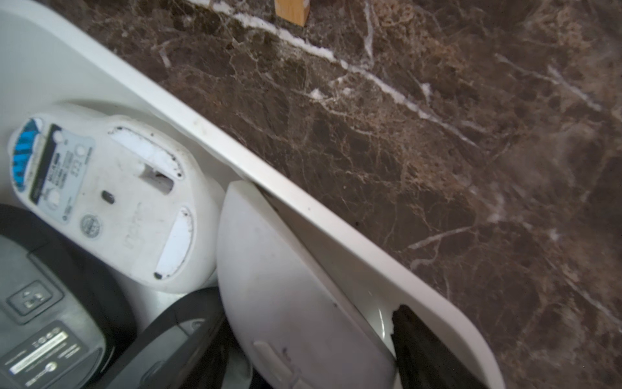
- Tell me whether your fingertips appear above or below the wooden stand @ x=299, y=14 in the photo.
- Below.
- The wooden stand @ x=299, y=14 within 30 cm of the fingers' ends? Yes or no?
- Yes.
